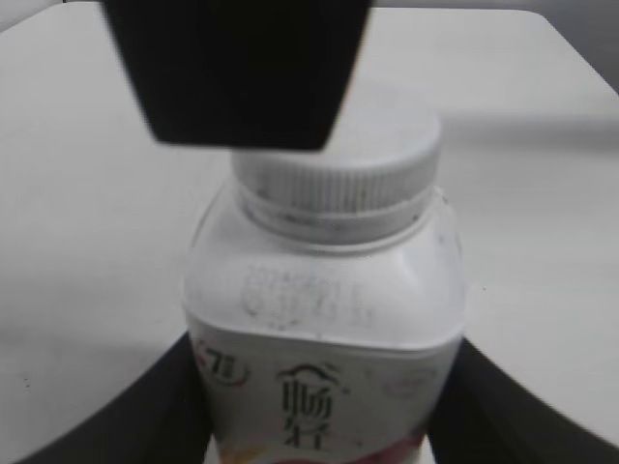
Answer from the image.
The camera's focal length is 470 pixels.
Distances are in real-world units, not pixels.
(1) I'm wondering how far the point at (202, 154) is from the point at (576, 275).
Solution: ~8.7 in
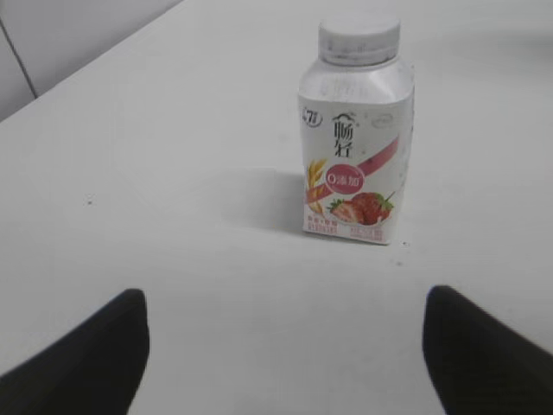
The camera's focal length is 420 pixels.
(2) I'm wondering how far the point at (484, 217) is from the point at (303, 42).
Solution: ~13.9 in
